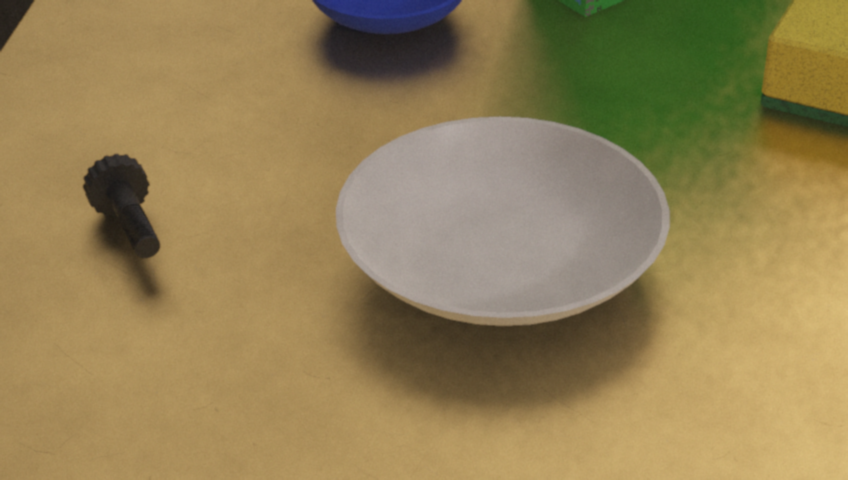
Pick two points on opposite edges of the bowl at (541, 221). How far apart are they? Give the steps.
Actual size ≈ 14.1 cm
Endpoints: (336, 221), (668, 221)
Size in pixels = 668 - 336 = 332 px
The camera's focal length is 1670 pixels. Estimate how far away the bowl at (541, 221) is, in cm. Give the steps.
Distance = focal length × actual size / size in pixels = 1670 × 14.1 / 332 = 70.9 cm
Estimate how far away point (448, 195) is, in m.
0.761
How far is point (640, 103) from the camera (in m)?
0.832
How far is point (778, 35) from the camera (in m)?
0.804
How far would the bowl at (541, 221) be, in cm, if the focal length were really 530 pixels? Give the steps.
Distance = focal length × actual size / size in pixels = 530 × 14.1 / 332 = 22.5 cm
